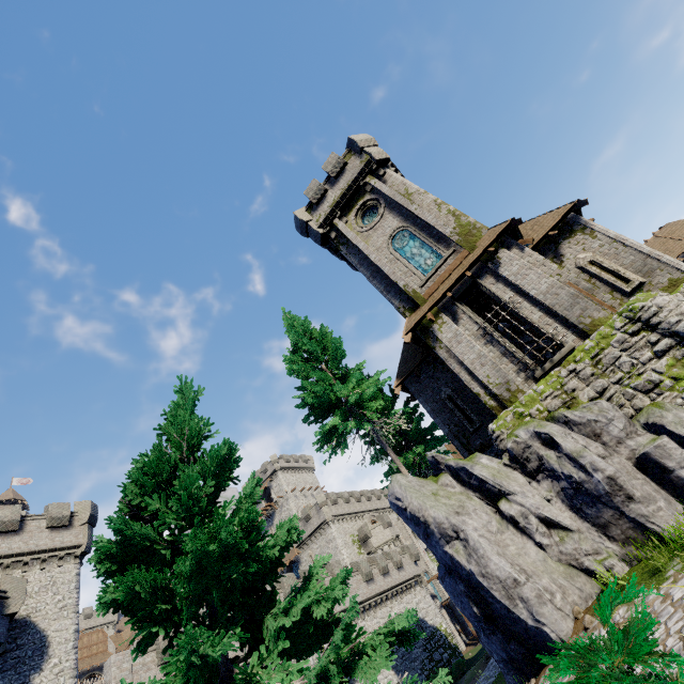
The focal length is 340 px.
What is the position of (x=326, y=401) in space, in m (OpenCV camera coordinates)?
(-0.78, 2.98, 17.17)

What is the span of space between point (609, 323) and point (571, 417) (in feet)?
12.6

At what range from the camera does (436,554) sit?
11562 millimetres

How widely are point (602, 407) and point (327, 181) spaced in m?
21.6

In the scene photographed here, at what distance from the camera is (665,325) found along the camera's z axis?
1048cm

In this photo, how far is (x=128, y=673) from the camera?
1848cm

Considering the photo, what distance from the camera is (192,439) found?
26.3 feet

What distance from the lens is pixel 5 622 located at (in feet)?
65.1

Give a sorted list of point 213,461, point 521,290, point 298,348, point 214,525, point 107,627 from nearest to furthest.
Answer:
point 214,525, point 213,461, point 521,290, point 298,348, point 107,627

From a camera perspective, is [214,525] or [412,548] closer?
[214,525]

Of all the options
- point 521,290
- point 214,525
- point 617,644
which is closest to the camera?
point 617,644

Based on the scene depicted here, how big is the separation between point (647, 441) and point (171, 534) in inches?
469

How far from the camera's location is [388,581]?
36.2 meters

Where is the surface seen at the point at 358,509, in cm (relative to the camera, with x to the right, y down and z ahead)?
(265, 2673, 5466)

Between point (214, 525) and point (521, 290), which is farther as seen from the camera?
point (521, 290)

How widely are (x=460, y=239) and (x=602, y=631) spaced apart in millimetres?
14626

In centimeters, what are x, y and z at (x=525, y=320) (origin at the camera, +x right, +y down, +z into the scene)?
(754, -90, 1408)

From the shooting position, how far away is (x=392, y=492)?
1362 cm

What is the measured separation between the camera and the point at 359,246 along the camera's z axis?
68.1 ft

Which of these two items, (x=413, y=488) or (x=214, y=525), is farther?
(x=413, y=488)

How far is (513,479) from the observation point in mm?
11109

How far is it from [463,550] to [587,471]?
4091 millimetres

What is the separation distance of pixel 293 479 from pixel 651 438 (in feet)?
213
